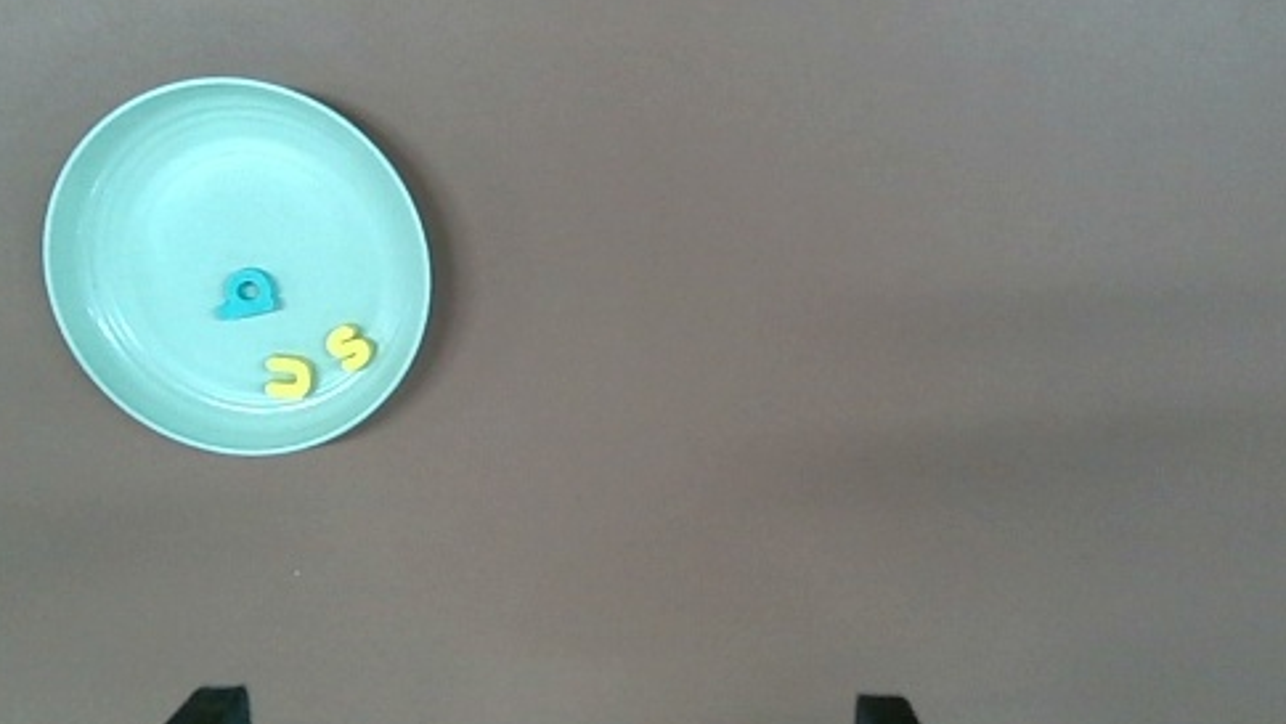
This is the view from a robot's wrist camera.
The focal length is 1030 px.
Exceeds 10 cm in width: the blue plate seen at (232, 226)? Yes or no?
yes
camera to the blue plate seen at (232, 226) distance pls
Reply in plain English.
In this image, the depth of the blue plate seen at (232, 226) is roughly 54.4 cm.
